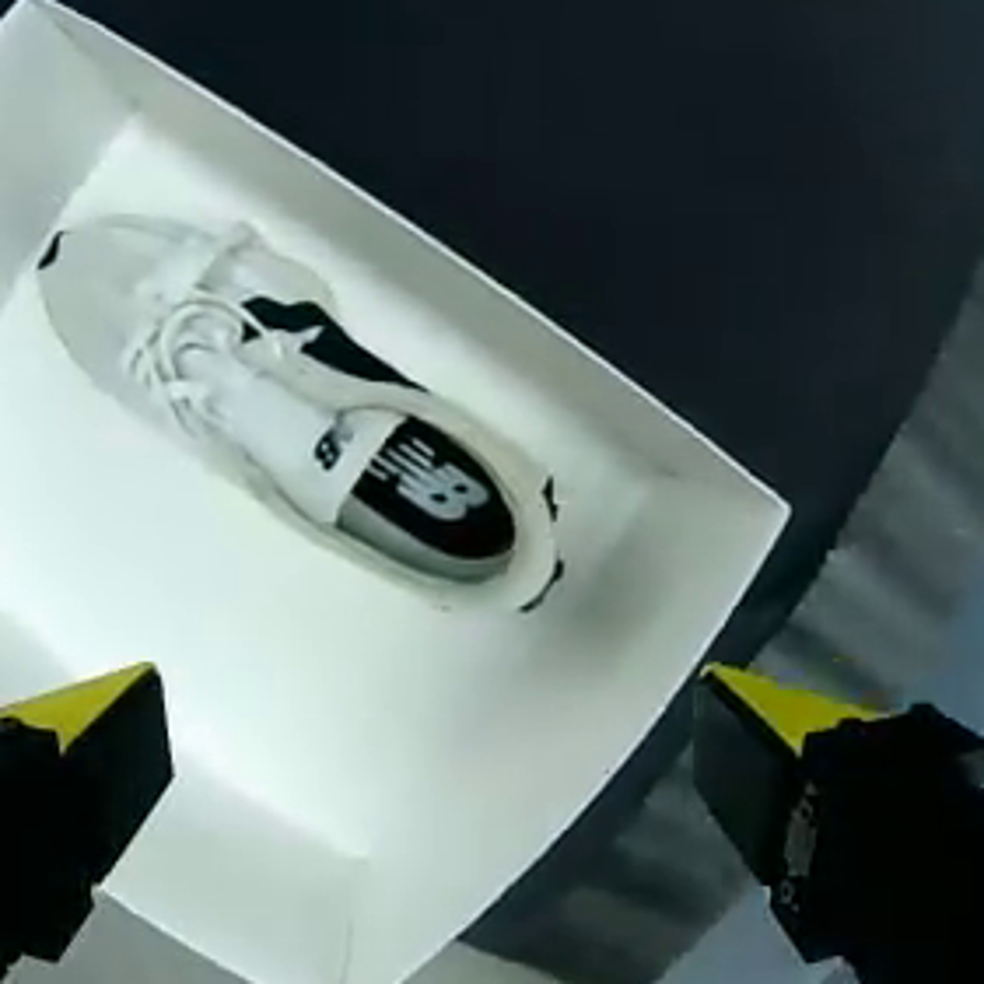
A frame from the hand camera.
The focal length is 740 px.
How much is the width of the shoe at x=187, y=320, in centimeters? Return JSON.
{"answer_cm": 7.7}
